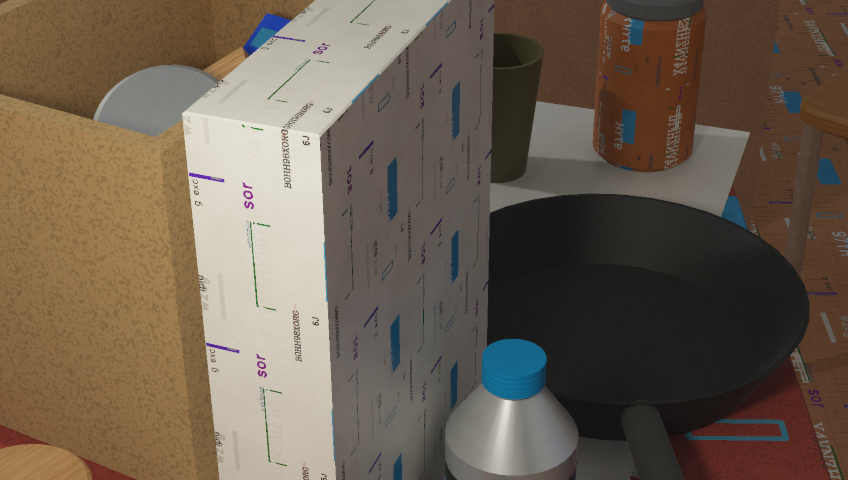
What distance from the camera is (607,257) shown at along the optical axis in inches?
39.28

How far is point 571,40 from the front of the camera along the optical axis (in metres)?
2.389

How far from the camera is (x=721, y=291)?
0.960 meters

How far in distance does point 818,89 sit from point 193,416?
1.448 metres

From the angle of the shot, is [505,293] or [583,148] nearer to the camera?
[505,293]

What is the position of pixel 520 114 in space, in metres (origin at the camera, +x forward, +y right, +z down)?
(1.075, 0.072, -0.094)

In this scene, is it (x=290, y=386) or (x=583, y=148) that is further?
(x=583, y=148)

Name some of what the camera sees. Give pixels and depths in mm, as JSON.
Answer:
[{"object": "bottle", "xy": [511, 422], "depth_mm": 662}]

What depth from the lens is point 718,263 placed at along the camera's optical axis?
966 millimetres

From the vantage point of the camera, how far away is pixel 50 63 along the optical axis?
2.868ft

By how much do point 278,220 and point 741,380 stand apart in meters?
0.445

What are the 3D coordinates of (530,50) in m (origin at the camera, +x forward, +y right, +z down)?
(1.093, 0.081, -0.145)

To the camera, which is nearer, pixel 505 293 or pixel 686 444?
pixel 686 444

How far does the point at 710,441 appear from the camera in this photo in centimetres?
83.9

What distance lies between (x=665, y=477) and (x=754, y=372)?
191mm

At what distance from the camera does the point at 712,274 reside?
3.174 feet

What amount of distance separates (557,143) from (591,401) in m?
0.402

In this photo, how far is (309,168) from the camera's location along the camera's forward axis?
0.508 meters
